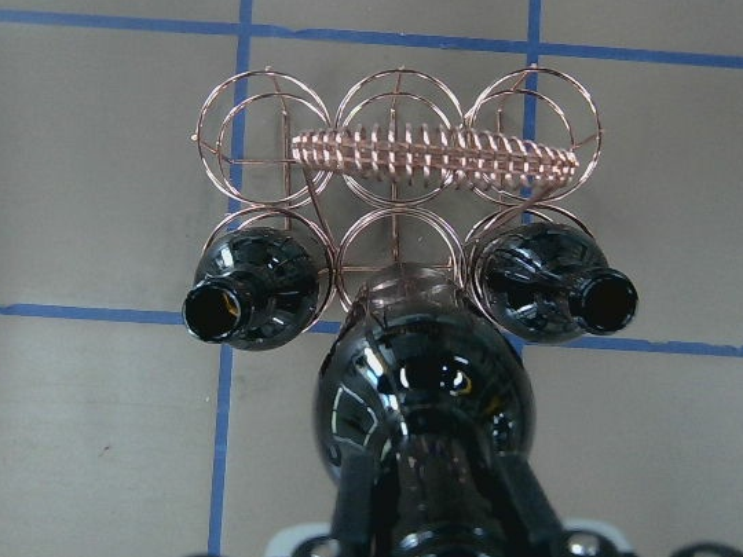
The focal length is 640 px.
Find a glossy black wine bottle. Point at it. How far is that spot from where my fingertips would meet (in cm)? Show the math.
Where the fingertips would meet: at (435, 493), depth ≈ 16.0 cm
Glossy black wine bottle: at (551, 286), depth ≈ 32.7 cm
Ahead = object depth − fingertip depth = 32.7 − 16.0 = 16.7 cm
Right of the fingertips ≈ 7.1 cm
Down from the fingertips ≈ -4.3 cm
Distance = √(ahead² + right² + down²) = √(16.7² + 7.1² + (-4.3)²) = 18.6 cm
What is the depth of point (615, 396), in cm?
52.1
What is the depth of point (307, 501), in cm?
52.0
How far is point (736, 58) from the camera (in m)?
0.518
